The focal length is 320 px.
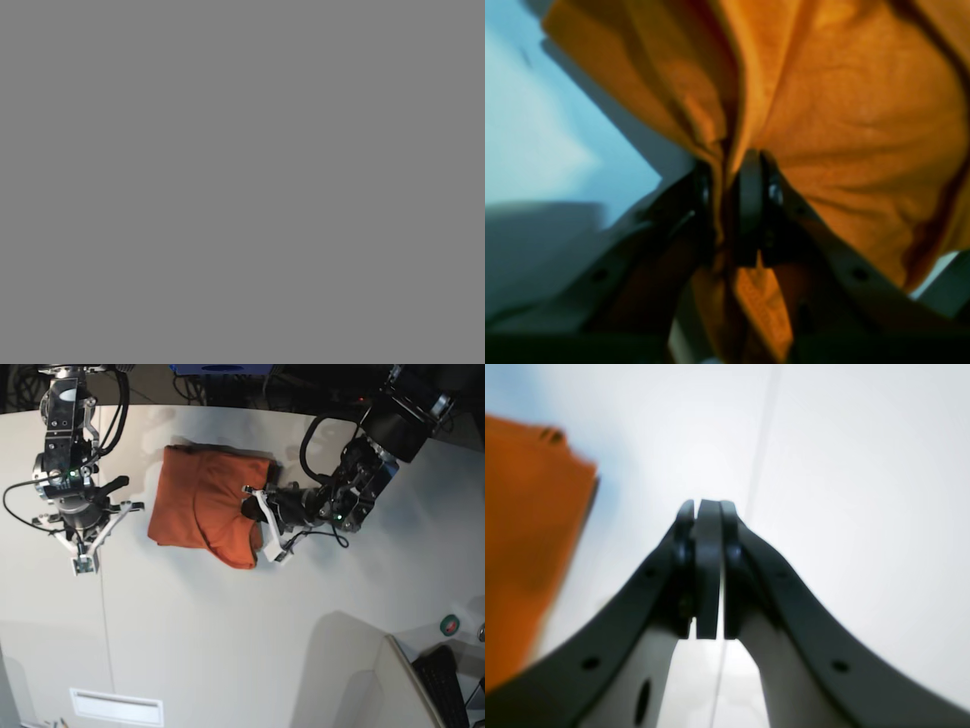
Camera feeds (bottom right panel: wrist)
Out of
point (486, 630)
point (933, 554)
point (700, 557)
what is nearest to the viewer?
point (700, 557)

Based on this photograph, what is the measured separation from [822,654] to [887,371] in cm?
26.2

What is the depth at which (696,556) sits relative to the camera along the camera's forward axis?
8.9cm

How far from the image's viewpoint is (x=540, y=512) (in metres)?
0.196

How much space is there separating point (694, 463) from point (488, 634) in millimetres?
173

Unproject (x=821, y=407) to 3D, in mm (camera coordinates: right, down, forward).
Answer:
(69, -101, 237)

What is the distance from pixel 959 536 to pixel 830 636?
267mm

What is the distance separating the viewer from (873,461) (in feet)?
0.813

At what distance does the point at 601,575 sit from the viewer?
0.210 meters

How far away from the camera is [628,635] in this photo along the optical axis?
63mm

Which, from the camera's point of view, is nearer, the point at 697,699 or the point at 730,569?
the point at 730,569

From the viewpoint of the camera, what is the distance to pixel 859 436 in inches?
9.61

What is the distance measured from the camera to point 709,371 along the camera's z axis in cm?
21.8

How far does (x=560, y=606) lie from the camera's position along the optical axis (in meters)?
0.205

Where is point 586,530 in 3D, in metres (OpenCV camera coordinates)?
(-0.093, -0.010, 0.206)

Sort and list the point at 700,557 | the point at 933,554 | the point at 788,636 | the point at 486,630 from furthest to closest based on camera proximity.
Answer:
the point at 933,554
the point at 486,630
the point at 700,557
the point at 788,636

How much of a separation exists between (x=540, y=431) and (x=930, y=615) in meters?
0.322

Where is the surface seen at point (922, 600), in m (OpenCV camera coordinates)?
(0.159, 0.045, 0.265)

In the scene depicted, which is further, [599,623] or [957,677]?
[957,677]

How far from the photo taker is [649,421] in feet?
0.692

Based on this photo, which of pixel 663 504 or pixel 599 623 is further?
pixel 663 504

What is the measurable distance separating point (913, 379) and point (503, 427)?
0.292 metres

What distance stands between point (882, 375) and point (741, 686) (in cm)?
25.7
